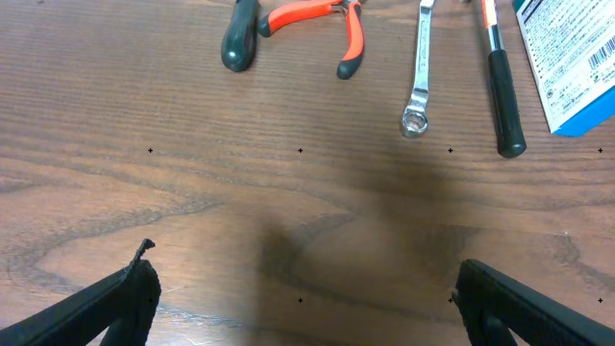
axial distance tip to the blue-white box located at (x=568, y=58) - 15 centimetres
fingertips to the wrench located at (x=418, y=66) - 21 centimetres
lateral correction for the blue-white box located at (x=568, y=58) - right
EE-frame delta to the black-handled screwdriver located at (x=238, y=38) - 5 centimetres to the left, 7 centimetres up, 17 centimetres forward
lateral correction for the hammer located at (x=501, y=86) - right
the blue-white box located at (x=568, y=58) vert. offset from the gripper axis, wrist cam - 5 centimetres up
